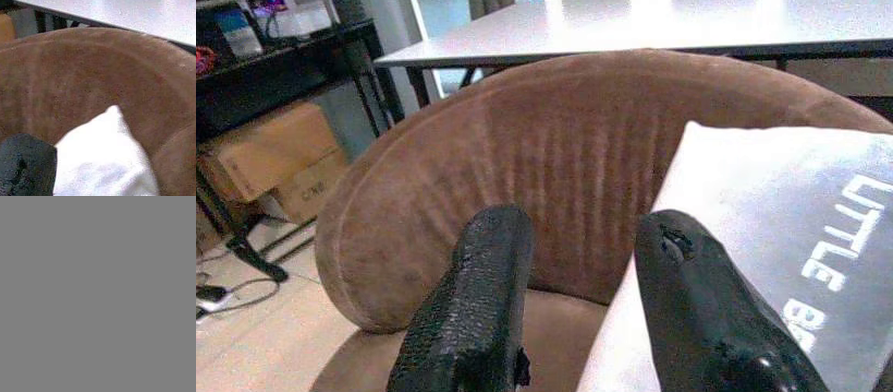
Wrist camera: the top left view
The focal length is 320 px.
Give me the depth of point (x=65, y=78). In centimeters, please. 70.1cm
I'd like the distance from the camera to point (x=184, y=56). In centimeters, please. 56.9cm
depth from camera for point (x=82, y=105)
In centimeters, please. 65.3cm
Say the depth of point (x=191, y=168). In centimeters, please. 39.6cm
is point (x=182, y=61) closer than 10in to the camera No
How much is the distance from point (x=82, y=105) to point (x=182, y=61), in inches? 8.6in
